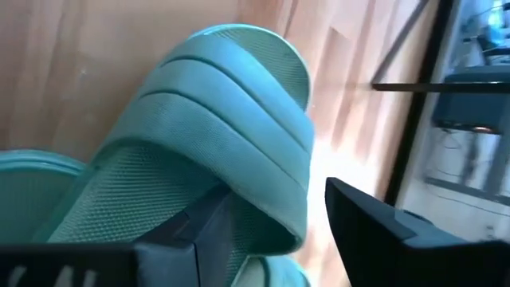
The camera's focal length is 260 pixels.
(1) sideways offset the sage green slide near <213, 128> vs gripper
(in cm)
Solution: 2.7 cm to the left
